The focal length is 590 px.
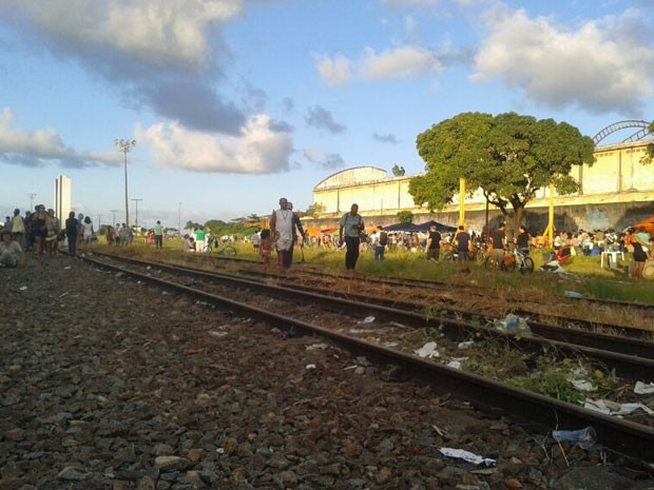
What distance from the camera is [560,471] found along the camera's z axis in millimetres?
3105

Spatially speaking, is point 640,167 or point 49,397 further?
point 640,167

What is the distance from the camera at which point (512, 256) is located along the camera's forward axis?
17031 mm

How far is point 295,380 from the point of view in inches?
194

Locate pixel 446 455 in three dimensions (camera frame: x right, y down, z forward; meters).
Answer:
(0.68, 1.20, 3.34)

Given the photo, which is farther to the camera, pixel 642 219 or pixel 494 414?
pixel 642 219

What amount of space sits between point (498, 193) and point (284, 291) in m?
25.4

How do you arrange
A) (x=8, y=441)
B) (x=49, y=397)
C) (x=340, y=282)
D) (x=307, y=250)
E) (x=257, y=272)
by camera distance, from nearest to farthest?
1. (x=8, y=441)
2. (x=49, y=397)
3. (x=340, y=282)
4. (x=257, y=272)
5. (x=307, y=250)

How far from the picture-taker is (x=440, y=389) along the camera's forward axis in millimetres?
4594

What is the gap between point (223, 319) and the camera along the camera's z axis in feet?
27.1

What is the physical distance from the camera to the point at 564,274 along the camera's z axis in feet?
52.3

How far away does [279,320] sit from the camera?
24.6 ft

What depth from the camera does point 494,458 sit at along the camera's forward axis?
3.31 metres

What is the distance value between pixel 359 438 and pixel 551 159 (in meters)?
33.1

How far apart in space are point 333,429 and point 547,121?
3412 centimetres

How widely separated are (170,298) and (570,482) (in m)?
8.78

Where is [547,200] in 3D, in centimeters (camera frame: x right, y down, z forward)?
(1791, -359, 4750)

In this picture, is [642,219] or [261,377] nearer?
[261,377]

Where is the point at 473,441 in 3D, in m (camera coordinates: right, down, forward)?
(0.89, 1.20, 3.57)

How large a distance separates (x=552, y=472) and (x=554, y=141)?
1310 inches

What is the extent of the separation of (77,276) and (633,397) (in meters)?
13.7

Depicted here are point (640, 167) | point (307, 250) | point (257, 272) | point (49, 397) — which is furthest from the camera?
point (640, 167)

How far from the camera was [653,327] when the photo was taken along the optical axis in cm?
730
